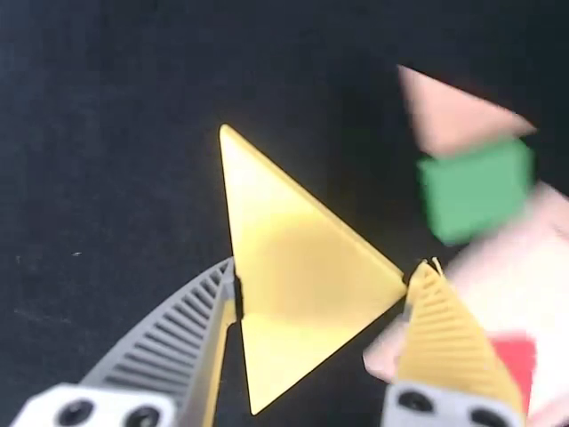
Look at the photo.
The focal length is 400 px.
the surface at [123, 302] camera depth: 20.0 cm
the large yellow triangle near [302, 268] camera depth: 12.2 cm
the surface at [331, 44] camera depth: 14.3 cm
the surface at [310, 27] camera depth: 14.0 cm
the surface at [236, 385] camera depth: 22.7 cm
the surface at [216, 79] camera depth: 14.9 cm
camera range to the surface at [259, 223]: 11.8 cm
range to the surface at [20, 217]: 17.7 cm
